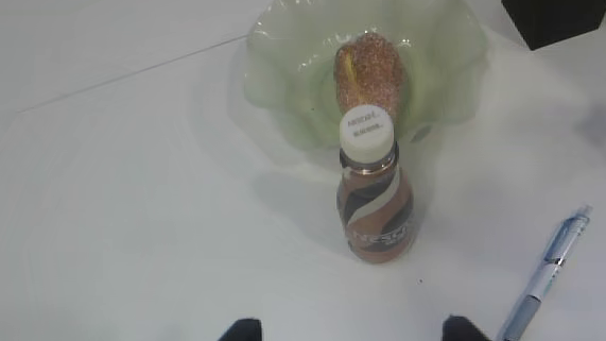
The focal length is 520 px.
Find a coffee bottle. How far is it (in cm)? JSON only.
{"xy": [374, 191], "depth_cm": 33.8}
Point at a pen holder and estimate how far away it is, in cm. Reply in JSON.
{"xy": [550, 11], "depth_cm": 47.2}
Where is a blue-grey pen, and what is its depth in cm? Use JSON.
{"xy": [574, 226], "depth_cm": 42.6}
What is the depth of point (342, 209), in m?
0.371
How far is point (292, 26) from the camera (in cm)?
51.1
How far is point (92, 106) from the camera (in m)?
0.549
